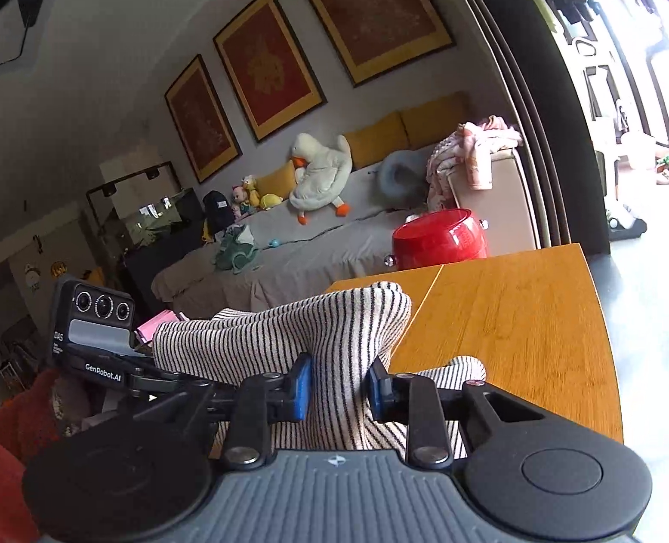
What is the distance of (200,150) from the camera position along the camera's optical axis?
8.748 feet

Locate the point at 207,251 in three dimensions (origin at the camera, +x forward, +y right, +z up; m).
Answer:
(2.584, -1.084, 0.175)

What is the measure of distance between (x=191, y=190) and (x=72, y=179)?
7.896ft

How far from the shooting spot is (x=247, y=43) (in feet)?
6.333

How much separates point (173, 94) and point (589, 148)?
3323mm

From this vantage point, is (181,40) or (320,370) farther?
(181,40)

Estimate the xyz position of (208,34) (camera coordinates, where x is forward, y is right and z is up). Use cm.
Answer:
(201.1, -106.9, 202.6)

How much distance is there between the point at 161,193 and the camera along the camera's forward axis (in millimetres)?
2905

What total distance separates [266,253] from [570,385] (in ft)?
6.485

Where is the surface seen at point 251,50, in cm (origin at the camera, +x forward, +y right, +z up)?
(194.7, -62.7, 168.6)

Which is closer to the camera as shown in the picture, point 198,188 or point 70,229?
point 198,188

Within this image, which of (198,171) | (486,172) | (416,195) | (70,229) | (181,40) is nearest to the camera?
(486,172)

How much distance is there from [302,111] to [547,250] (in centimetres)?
196.5

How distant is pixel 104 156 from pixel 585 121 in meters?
4.853

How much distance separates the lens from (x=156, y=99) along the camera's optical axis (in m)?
2.668

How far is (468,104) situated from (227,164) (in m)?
1.993

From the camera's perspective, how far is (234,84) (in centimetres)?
216.4

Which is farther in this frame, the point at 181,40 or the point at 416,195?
the point at 181,40

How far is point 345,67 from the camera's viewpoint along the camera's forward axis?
1721mm

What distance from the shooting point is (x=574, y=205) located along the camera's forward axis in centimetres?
108.5

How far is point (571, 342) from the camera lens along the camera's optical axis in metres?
0.266

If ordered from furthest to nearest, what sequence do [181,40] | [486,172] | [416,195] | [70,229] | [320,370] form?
[70,229] > [181,40] > [416,195] > [486,172] > [320,370]

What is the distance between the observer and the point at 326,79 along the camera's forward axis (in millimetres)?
1820
